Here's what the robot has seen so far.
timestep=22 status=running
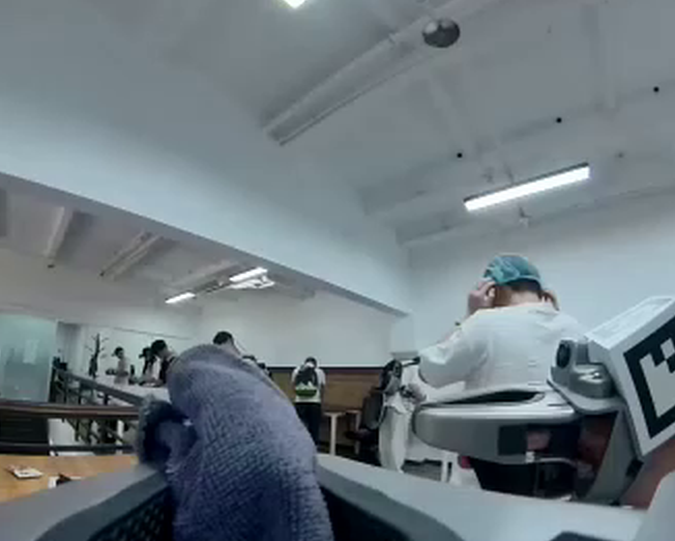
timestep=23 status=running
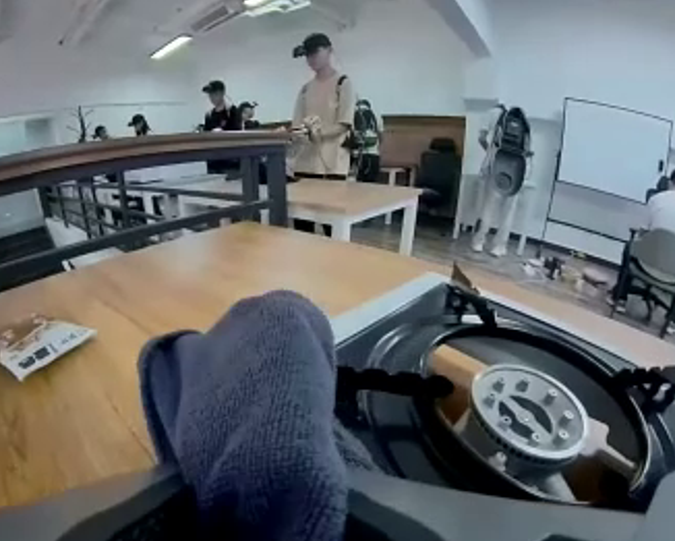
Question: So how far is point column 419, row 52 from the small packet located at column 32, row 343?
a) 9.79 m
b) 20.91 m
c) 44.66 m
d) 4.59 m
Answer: d

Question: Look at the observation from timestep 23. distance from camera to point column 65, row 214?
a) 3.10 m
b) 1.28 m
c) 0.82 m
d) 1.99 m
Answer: a

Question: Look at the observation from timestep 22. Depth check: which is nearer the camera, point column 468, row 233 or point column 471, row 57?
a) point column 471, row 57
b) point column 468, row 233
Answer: a

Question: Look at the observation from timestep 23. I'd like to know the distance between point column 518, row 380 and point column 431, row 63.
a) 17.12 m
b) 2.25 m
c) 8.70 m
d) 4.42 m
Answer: d

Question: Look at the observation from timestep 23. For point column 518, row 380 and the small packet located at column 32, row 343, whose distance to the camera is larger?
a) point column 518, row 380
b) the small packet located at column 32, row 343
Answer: b

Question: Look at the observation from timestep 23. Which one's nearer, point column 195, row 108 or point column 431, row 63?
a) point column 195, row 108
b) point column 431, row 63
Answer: b

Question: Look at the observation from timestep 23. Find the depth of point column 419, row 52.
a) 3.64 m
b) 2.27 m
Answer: a

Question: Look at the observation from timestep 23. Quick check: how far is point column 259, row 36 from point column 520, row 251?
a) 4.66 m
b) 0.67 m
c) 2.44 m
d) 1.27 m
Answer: a

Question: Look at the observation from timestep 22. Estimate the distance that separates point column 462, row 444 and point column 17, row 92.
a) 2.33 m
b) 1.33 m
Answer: a

